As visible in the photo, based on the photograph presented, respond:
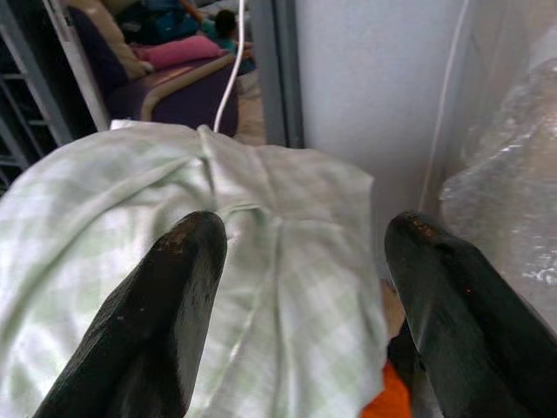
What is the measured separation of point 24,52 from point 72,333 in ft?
3.386

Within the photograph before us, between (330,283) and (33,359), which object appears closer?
(33,359)

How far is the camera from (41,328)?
0.553 ft

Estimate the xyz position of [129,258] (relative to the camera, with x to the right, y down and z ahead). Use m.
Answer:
(-0.076, 0.025, 0.176)

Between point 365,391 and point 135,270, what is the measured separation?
0.179 m

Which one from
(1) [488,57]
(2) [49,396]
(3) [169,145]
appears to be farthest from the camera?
(1) [488,57]

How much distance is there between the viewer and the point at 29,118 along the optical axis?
1021 millimetres

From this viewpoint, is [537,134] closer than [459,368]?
No

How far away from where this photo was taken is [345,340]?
20.9 centimetres

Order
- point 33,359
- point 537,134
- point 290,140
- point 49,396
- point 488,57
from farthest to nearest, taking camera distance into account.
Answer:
point 290,140 > point 488,57 > point 537,134 > point 33,359 > point 49,396

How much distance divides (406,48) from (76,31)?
34.71 inches

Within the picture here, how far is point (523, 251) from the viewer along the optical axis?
24.2cm

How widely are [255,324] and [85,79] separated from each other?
42.82 inches

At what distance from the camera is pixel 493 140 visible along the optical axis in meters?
0.239

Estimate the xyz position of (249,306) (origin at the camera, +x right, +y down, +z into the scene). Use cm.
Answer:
(-1.7, 5.3, 19.1)

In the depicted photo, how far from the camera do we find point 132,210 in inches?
7.84

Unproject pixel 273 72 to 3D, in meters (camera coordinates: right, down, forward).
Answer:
(-0.016, -0.284, 0.742)

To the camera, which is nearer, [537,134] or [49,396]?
[49,396]

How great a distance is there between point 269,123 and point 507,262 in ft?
2.082

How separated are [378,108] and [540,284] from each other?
0.591 m

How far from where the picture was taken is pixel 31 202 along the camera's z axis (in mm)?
204

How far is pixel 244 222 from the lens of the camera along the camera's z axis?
0.220 metres

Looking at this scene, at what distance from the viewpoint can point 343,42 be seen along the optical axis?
71.3cm
